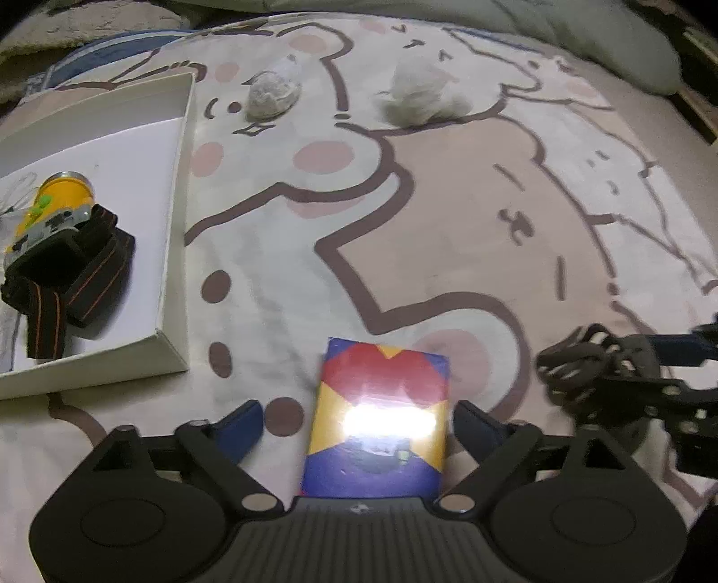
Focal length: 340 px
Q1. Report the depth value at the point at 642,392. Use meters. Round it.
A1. 0.11 m

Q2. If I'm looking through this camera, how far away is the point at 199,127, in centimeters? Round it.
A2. 21 cm

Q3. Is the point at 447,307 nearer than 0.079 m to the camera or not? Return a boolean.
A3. false

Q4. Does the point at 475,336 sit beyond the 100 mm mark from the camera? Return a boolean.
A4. true

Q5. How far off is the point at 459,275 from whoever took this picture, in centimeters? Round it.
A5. 16 cm

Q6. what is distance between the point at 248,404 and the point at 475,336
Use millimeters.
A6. 104 mm

